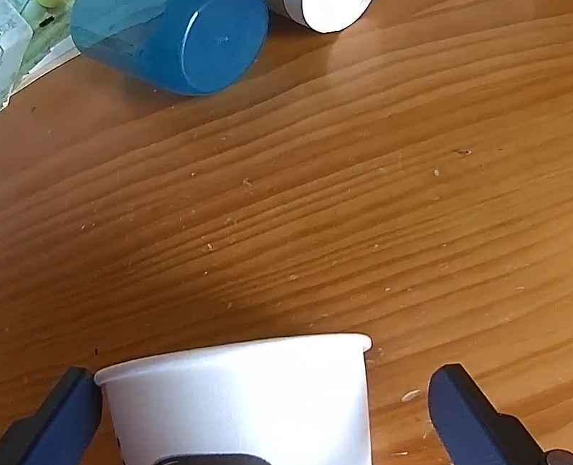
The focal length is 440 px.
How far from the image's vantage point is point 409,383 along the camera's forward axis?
13.3 centimetres

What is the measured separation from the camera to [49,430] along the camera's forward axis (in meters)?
0.079

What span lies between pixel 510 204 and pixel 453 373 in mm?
77

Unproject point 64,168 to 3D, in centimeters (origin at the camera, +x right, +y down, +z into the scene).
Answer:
(-12.6, -3.7, 22.8)

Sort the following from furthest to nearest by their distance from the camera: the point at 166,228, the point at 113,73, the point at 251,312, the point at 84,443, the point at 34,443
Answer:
the point at 113,73, the point at 166,228, the point at 251,312, the point at 84,443, the point at 34,443

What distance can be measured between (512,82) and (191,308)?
167 millimetres

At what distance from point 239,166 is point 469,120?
9.9cm

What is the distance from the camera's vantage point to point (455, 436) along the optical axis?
9.2cm

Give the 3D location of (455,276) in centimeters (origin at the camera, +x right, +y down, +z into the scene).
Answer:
(5.8, 1.5, 14.3)

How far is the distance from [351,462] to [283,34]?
8.10 inches

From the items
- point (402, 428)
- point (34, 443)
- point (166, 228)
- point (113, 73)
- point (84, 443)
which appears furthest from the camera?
point (113, 73)

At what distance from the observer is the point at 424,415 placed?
127 millimetres

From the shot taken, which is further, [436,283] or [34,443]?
[436,283]

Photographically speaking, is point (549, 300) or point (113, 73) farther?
point (113, 73)

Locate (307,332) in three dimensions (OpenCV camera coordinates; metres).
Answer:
(0.007, 0.034, 0.150)

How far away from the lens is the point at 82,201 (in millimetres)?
211

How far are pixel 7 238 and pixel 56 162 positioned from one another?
54 mm

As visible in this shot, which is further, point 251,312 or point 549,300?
point 251,312

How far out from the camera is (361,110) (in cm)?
18.5

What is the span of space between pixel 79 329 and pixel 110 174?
0.081m

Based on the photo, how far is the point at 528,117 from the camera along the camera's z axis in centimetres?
16.1

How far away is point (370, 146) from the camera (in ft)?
0.575

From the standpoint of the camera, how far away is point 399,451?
0.124 meters
